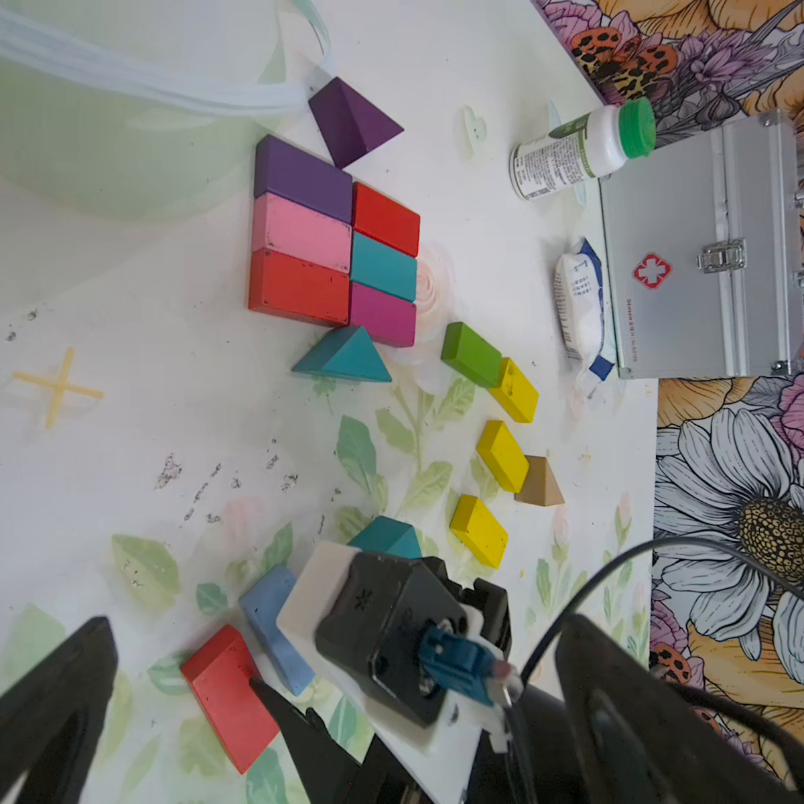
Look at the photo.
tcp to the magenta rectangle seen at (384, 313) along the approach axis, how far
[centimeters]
22.4 centimeters

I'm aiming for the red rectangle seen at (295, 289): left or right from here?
Left

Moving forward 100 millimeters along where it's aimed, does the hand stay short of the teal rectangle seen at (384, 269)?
Yes

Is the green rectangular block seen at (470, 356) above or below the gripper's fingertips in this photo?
Above

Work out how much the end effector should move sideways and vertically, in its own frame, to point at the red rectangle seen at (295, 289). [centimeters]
Left by 2.6 centimeters; up by 2.1 centimeters

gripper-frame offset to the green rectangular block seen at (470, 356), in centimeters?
Right by 10.2 centimeters; down by 5.2 centimeters; forward by 26.9 centimeters

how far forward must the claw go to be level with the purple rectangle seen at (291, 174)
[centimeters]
21.3 centimeters

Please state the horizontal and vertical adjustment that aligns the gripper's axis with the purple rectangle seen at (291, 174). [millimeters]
Left by 28 millimeters; up by 74 millimeters

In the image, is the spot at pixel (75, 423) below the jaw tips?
No

